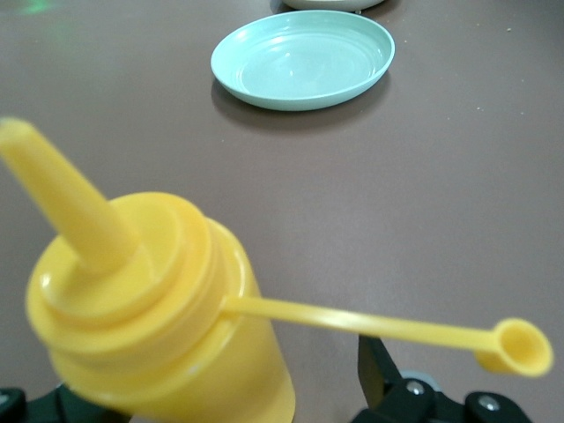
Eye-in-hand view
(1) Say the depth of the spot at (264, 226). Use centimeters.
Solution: It's roughly 26 centimetres from the lens.
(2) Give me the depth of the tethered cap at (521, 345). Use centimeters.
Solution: About 7 centimetres.
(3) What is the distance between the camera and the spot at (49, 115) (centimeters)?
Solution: 38 centimetres or so.
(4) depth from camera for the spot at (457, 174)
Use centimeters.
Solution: Roughly 27 centimetres.
